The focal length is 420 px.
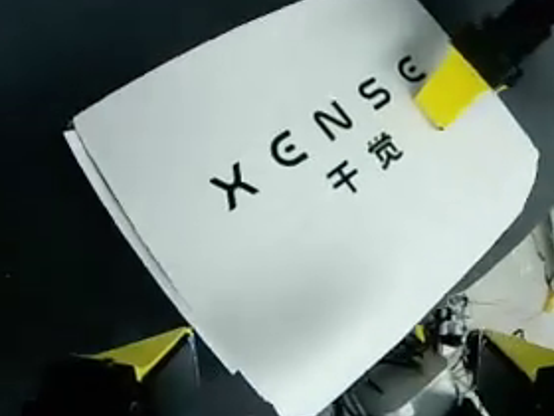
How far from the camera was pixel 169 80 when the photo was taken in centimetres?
16.8

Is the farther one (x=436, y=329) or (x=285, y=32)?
(x=436, y=329)

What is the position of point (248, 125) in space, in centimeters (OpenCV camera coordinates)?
(-1.2, -3.4, 17.0)

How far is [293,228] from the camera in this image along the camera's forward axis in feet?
0.541

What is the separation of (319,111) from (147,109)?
74 millimetres

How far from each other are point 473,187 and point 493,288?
1582 mm

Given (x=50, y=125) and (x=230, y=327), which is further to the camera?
(x=50, y=125)

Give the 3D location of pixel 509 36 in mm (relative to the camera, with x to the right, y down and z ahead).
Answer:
(95, -71, 143)

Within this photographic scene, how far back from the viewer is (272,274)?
0.524 ft

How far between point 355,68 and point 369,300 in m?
0.106

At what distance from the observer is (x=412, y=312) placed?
17.0 centimetres

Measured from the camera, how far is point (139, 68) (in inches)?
8.00

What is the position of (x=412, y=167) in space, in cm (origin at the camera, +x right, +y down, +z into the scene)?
(6.1, -1.8, 18.1)

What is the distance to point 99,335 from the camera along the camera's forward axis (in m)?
0.210

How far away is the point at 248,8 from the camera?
22.2 cm

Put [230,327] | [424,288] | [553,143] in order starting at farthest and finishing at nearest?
1. [553,143]
2. [424,288]
3. [230,327]

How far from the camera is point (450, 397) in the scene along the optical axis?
38.31 inches

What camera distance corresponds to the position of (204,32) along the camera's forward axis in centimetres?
21.4

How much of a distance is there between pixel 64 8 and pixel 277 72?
122 millimetres

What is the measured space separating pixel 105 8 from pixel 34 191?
100 mm

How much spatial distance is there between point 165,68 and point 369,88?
0.093 m

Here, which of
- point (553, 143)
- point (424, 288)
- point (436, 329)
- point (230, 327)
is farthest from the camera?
point (436, 329)

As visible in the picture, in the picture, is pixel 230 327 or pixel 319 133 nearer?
pixel 230 327
